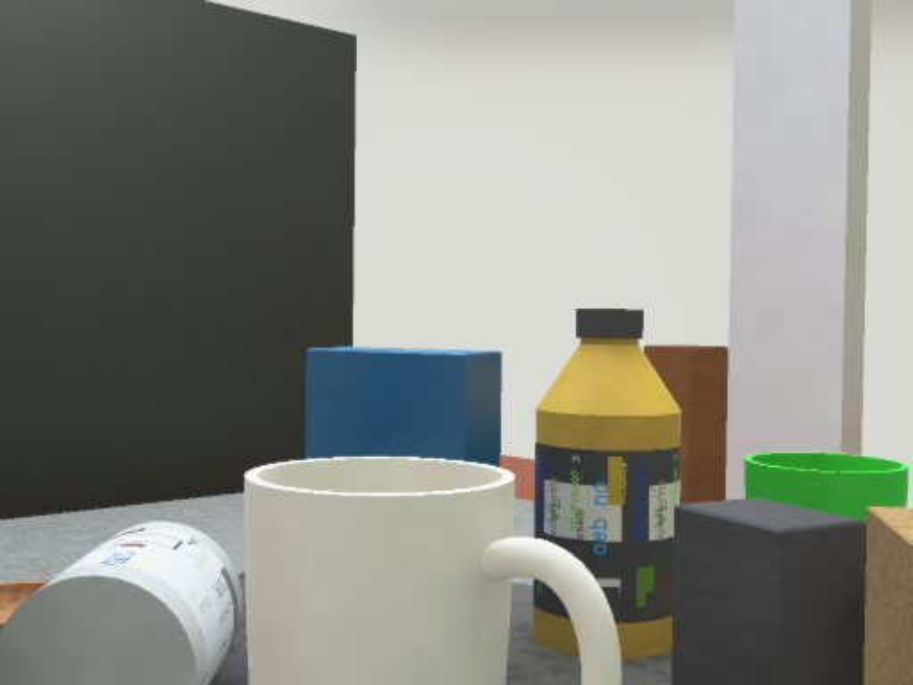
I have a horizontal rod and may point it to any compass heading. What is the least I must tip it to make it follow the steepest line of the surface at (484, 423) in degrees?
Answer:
90 degrees
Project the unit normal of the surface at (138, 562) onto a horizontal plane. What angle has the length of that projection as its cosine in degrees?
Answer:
76 degrees
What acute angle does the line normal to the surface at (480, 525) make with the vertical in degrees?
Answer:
90 degrees
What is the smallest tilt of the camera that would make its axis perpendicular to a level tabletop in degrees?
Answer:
89 degrees
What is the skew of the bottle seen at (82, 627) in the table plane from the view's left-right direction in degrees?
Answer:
88 degrees
